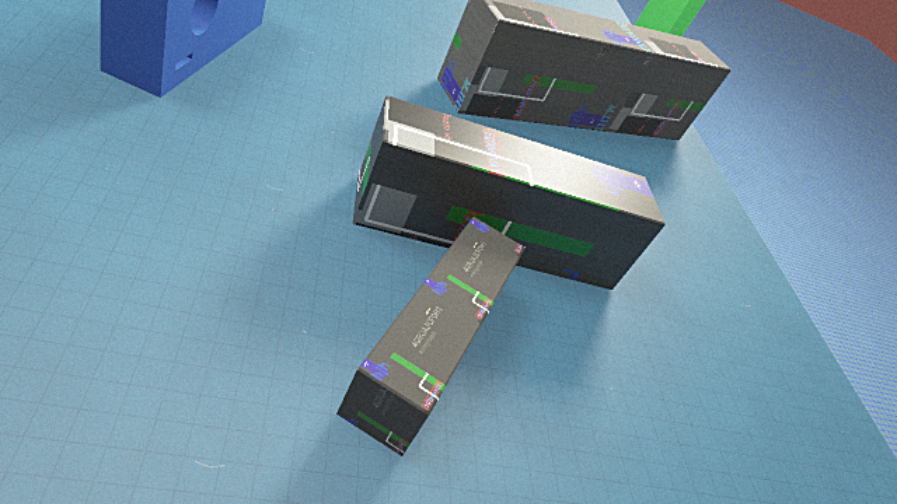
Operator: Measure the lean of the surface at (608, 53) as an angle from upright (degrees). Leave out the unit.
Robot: 0
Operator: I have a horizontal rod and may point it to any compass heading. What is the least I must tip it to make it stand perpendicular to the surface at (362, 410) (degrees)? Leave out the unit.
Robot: 0
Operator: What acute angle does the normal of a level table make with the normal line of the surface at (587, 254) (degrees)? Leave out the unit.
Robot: 90
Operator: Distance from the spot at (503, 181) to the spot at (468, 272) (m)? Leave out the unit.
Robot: 0.05
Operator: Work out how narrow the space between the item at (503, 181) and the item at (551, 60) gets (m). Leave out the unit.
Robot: 0.10
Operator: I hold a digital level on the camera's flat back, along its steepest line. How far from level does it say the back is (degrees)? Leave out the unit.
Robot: 50
